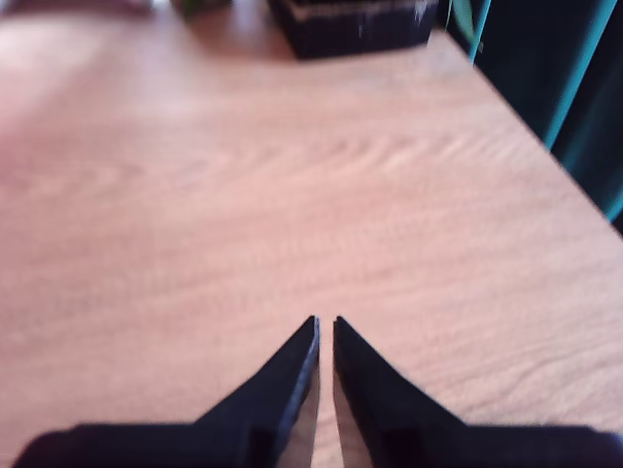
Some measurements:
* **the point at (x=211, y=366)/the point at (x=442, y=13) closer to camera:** point at (x=211, y=366)
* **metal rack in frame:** 0
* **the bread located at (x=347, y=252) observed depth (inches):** no bread visible
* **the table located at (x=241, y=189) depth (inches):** 11
